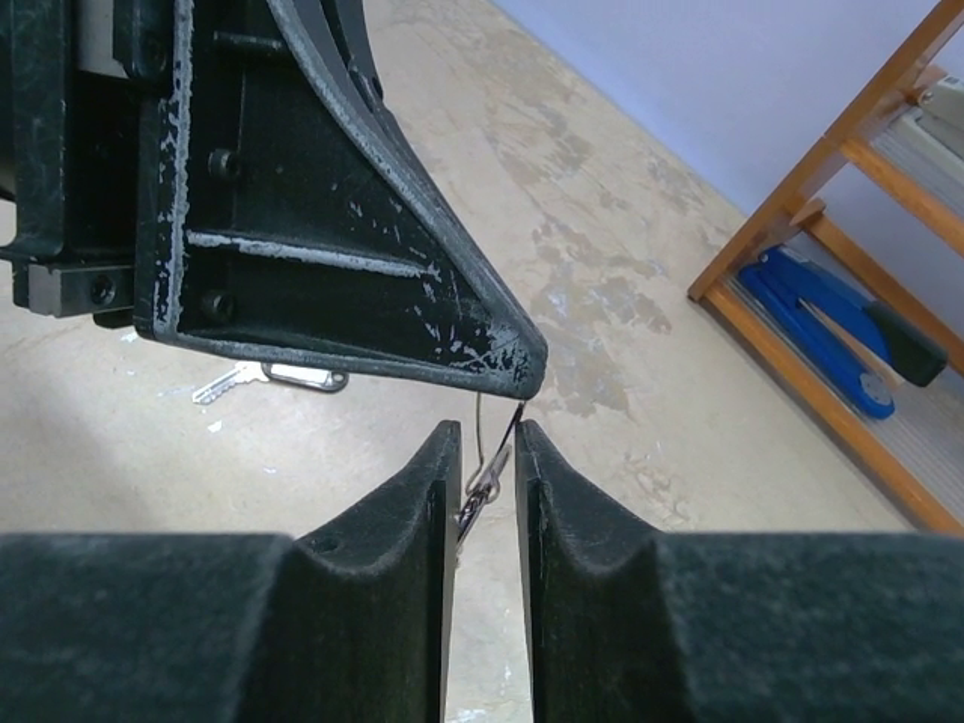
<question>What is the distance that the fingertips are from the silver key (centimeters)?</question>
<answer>Roughly 22.3 cm.</answer>
